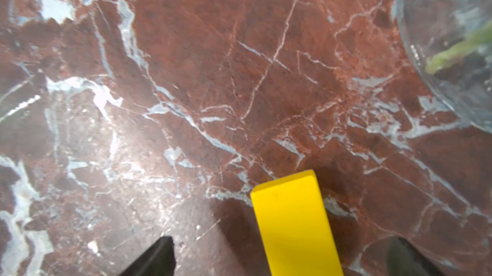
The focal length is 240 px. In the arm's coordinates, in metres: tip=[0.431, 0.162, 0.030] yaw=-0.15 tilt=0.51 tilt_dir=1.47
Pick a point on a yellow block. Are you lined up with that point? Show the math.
Yellow block: at (304, 264)
Where the gripper would land: (282, 234)
Gap right in the image ≈ 0.010 m
Gap up in the image ≈ -0.012 m
Image right, in the arm's axes = (cos(yaw), sin(yaw)) = (cos(-0.15), sin(-0.15)) = (0.989, -0.149)
Image up, in the arm's axes = (-sin(yaw), cos(yaw)) = (0.149, 0.989)
Move = gap right * image right + gap up * image up = 0.010 * (0.989, -0.149) + (-0.012) * (0.149, 0.989) = (0.008, -0.013) m
Target = tip + move = (0.431, 0.162) + (0.008, -0.013) = (0.439, 0.149) m
Distance to move = sqrt(0.008^2 + (-0.013)^2) = 0.015 m
Lined up (within 0.02 m)? 0.015 < 0.02, so yes
